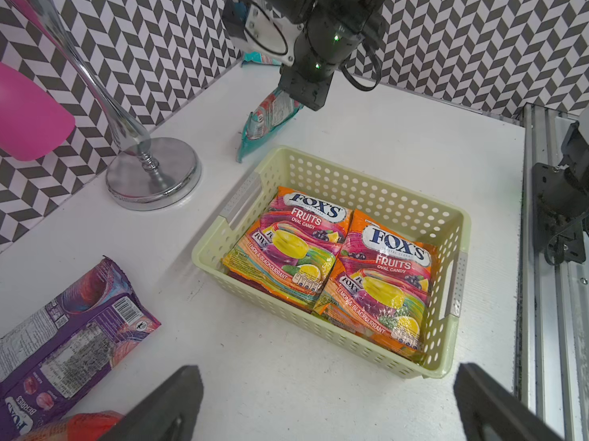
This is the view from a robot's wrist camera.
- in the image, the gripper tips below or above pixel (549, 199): below
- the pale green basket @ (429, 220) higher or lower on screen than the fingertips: higher
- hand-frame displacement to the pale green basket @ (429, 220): 164 millimeters right, 87 millimeters down and 275 millimeters forward
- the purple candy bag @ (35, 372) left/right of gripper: left
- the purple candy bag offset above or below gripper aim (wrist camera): 181 millimeters down
